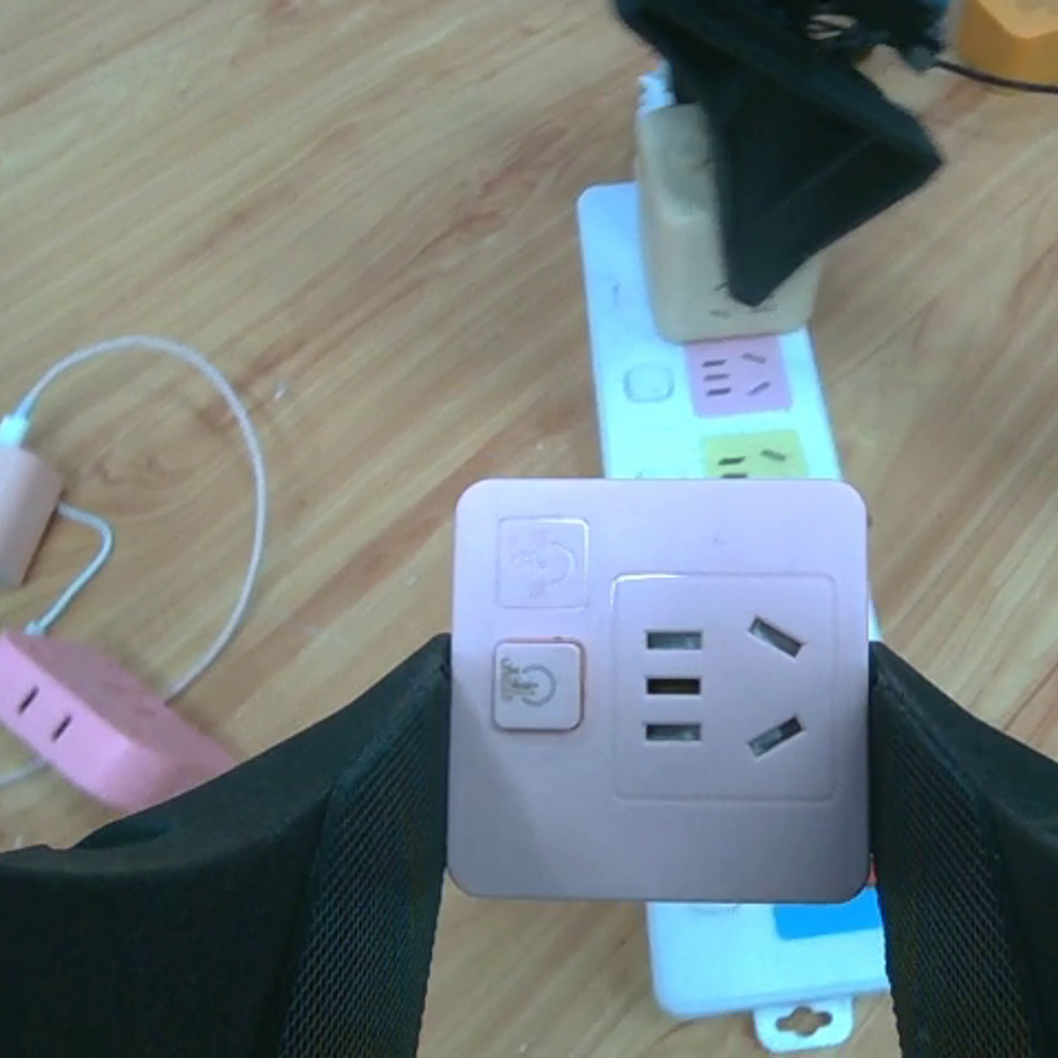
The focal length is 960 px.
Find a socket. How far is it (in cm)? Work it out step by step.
Pixel: (660, 655)
Edge pixels: (657, 901), (661, 482)
Size in pixels = √((661 − 657)² + (901 − 482)²) = 419 px
True size ≈ 5.6 cm
Depth = focal length × true size / size in pixels = 960 × 5.6 / 419 = 12.8 cm
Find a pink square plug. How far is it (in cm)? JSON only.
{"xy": [82, 710], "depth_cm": 24.8}
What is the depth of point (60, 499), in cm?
34.6
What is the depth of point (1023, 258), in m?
0.403
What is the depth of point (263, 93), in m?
0.455
